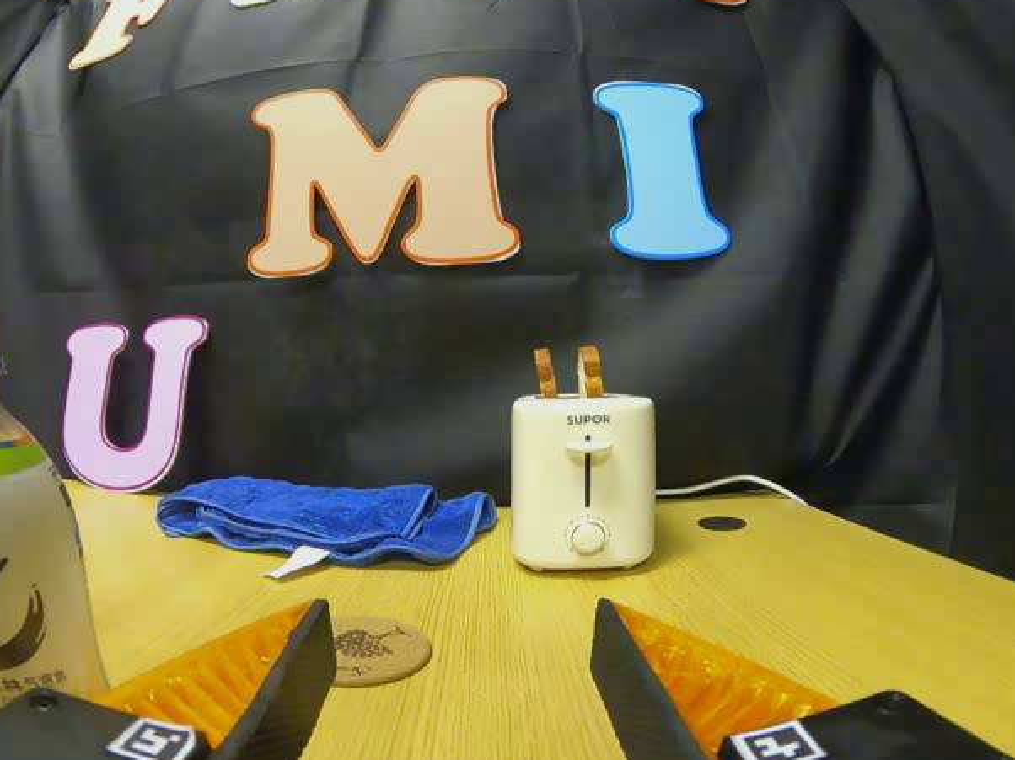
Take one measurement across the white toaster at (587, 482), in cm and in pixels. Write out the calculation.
Physical span ≈ 12.3 cm
Opposite edges: (511, 482), (655, 482)
Apparent span = 655 - 511 = 144 px
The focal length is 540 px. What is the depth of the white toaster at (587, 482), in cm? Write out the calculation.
Depth = focal length * physical span / apparent span = 540 * 12.3 / 144 = 46.1 cm
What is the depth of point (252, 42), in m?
0.70
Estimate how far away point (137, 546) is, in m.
0.48
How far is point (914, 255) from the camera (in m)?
0.58
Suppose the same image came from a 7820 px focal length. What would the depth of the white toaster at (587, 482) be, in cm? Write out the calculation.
Depth = focal length * physical span / apparent span = 7820 * 12.3 / 144 = 668.0 cm
